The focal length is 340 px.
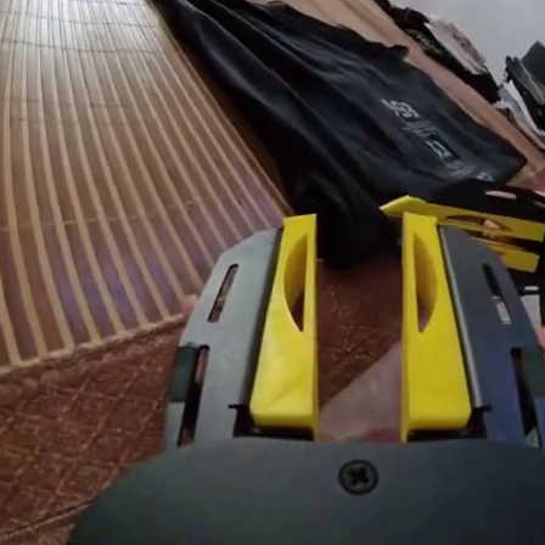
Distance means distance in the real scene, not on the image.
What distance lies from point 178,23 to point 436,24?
156.9cm

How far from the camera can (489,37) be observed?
283.6cm

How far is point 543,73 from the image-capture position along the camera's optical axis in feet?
7.103

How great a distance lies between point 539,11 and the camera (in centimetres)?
224.9

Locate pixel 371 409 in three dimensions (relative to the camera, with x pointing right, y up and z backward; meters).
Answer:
(0.083, -0.125, -0.289)

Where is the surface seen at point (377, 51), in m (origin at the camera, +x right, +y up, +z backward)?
(0.274, 0.624, -0.803)

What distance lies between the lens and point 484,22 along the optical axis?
2.799 metres

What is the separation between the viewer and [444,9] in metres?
3.108

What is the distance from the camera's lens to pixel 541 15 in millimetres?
2248

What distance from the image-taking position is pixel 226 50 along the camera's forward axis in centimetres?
45.1

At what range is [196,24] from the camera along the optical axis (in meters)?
0.452

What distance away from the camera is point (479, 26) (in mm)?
2867

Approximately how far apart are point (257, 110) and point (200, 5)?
332 millimetres

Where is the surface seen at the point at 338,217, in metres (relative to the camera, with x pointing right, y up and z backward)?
(0.068, 0.057, -0.348)
